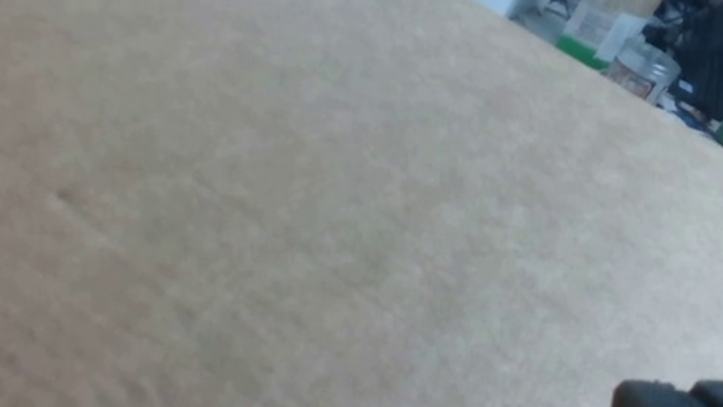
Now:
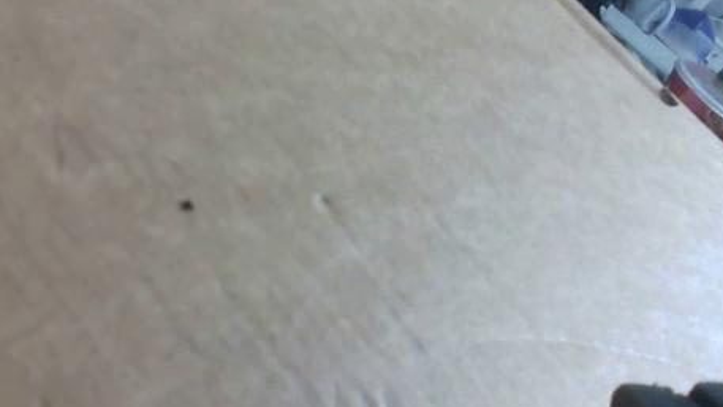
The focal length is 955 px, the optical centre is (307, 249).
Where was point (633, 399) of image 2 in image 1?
on the gripper
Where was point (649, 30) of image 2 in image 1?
out of view
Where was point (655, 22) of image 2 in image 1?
out of view
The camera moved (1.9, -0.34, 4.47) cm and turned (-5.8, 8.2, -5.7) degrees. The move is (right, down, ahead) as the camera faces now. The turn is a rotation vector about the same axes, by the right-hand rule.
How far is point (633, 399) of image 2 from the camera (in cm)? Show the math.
In image 1: it moves with the camera, so can't triangulate
Estimated depth ≈ 11.1 cm
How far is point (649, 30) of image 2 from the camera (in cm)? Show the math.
In image 1: out of view, so can't triangulate
Estimated depth ≈ 157.6 cm
